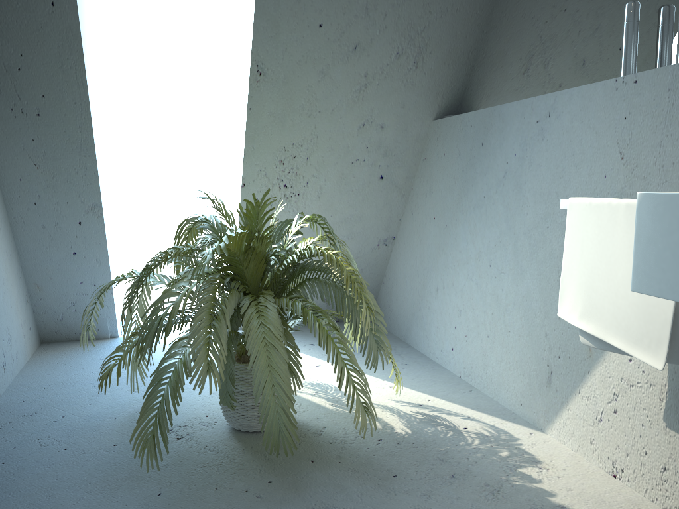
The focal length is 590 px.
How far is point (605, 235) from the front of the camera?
1548 mm

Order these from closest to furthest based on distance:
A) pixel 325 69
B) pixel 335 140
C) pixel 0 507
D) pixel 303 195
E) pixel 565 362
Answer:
1. pixel 0 507
2. pixel 565 362
3. pixel 325 69
4. pixel 335 140
5. pixel 303 195

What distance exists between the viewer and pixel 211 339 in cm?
176

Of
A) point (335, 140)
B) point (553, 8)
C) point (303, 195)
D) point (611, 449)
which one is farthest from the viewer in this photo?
point (303, 195)

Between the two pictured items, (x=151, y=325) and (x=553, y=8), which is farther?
(x=553, y=8)

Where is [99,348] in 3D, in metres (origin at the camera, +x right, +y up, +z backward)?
(-1.34, -0.52, -3.29)

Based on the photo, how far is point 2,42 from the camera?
2.24 meters

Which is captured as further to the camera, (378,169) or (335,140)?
(378,169)

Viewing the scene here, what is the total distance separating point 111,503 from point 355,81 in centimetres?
196

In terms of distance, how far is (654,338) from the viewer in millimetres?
1402

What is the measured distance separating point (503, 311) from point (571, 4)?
1177 mm

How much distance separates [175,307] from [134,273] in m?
0.45

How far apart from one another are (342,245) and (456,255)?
0.68m

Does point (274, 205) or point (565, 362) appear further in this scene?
point (274, 205)

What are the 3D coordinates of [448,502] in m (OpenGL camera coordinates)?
(0.31, -0.71, -1.69)

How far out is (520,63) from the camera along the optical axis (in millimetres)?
2432

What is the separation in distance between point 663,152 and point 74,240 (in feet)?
8.54

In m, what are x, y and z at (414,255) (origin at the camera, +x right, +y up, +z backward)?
(0.41, -0.01, -3.24)

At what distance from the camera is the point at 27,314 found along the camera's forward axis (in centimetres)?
309

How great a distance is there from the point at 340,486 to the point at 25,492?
937 millimetres

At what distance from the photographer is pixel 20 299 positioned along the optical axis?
296cm

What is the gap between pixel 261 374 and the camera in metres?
1.77

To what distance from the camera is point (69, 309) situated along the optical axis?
10.7ft
